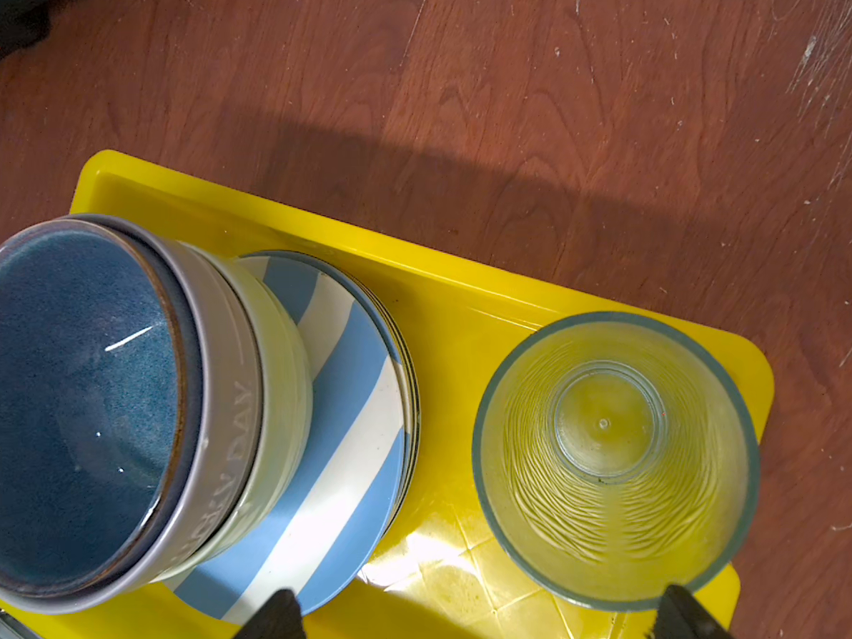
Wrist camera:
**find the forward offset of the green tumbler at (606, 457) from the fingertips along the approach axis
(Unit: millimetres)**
154 millimetres

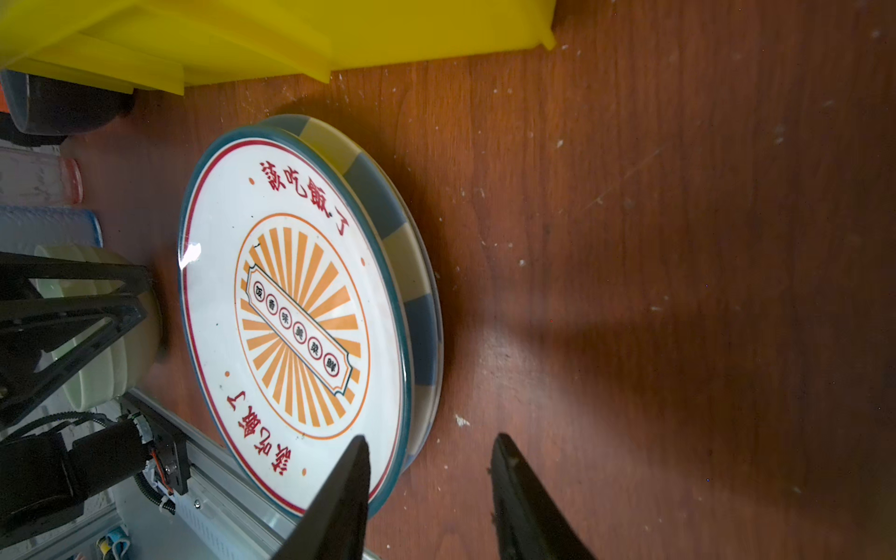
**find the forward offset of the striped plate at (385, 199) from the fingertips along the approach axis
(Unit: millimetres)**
66 millimetres

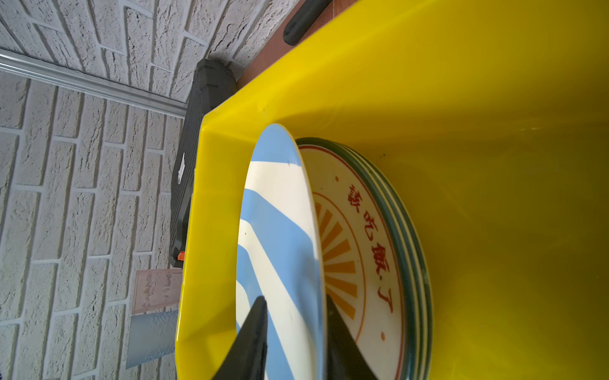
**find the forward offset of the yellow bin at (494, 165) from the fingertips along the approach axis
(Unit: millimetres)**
32 millimetres

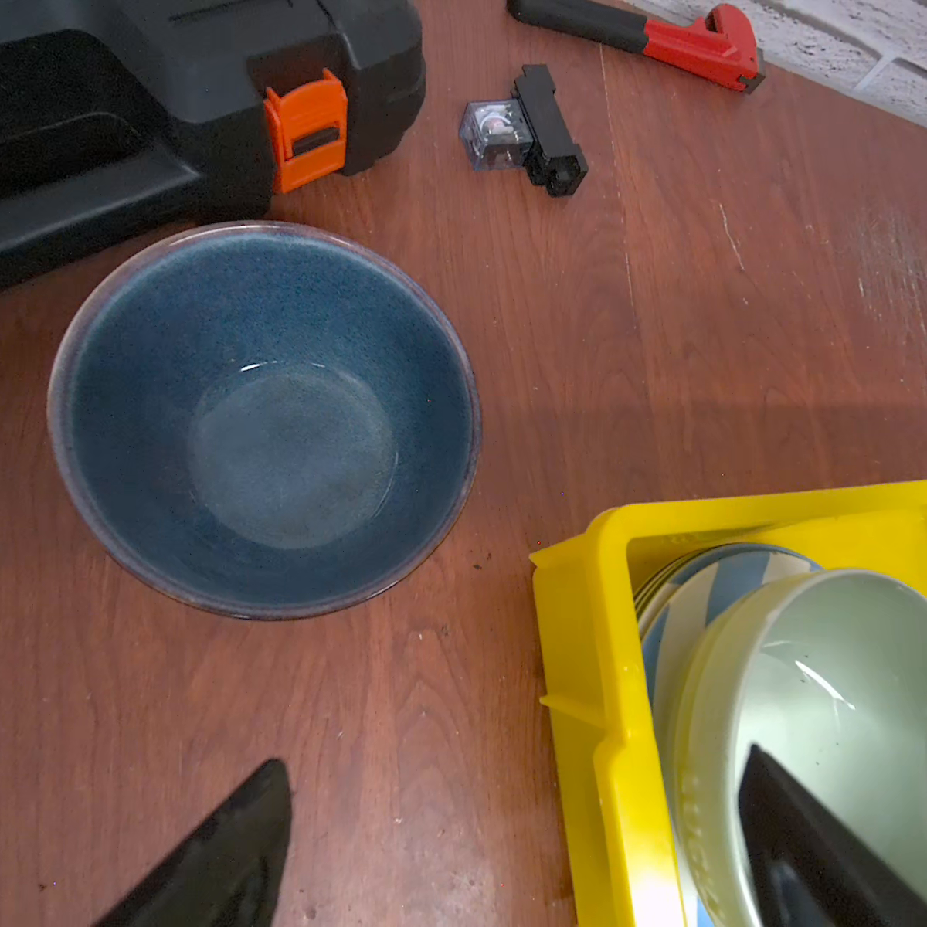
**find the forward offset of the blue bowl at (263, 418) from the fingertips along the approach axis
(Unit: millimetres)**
171 millimetres

